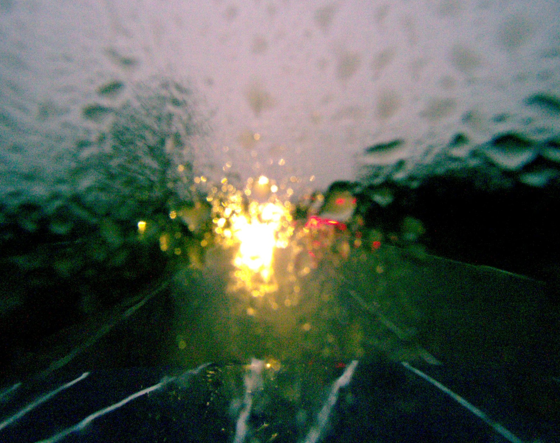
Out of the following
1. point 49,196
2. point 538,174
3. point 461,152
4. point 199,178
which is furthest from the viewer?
point 199,178

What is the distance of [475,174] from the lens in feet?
48.5

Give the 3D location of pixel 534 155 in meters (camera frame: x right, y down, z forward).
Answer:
(9.83, -2.56, 11.94)

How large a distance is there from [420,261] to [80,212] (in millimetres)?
11711

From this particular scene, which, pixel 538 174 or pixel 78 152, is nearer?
pixel 538 174

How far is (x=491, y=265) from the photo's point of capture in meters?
8.70

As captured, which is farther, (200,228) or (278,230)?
(200,228)

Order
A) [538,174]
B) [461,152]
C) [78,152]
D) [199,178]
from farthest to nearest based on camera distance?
[199,178], [461,152], [78,152], [538,174]

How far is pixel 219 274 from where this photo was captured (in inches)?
321

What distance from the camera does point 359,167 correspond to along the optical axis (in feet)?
95.3

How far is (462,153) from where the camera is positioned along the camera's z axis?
17203 mm

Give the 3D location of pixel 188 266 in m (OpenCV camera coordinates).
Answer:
(-3.16, 1.53, 9.65)

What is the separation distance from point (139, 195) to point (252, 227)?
10135 mm

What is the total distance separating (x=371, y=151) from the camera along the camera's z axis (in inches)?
1114

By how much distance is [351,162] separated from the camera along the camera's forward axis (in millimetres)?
28982

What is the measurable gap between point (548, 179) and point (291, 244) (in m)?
10.5

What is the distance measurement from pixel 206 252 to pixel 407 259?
27.7 feet

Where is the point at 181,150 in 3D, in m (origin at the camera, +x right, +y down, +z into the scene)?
(-6.22, -4.47, 17.58)

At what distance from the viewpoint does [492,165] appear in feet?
44.8

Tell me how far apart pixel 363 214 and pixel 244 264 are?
22.2 meters

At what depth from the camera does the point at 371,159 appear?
28142mm

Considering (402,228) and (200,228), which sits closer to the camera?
(402,228)

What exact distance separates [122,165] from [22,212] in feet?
21.9
